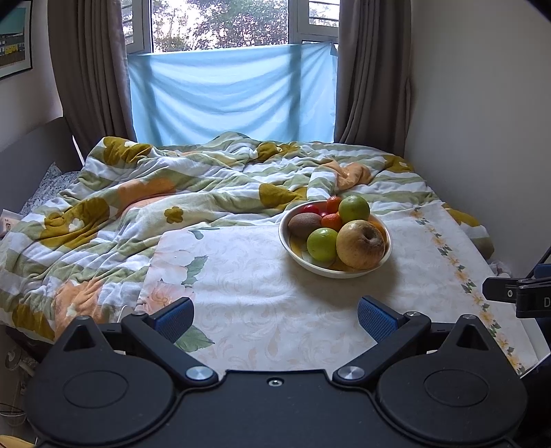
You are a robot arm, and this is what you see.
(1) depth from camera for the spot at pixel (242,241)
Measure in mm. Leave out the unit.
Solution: 462
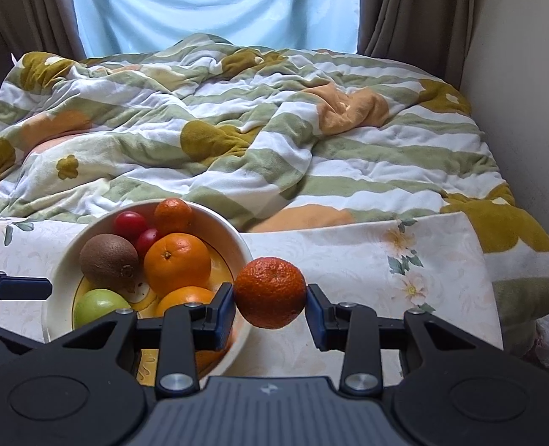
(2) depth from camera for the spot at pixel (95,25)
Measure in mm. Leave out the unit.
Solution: 1118
